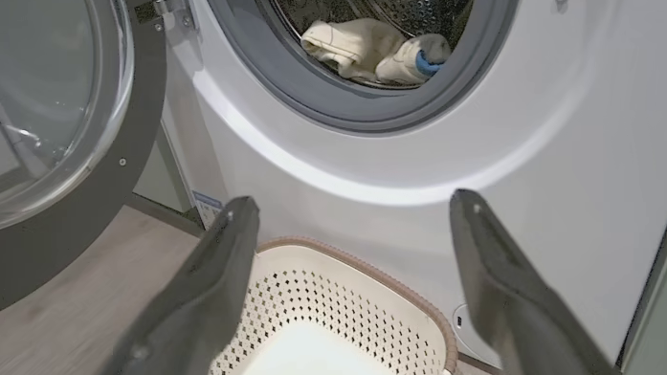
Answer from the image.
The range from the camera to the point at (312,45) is 54.2 cm.
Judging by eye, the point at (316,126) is 52.2 cm from the camera.
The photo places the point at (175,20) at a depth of 52.4 cm.
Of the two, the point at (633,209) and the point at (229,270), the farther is the point at (633,209).
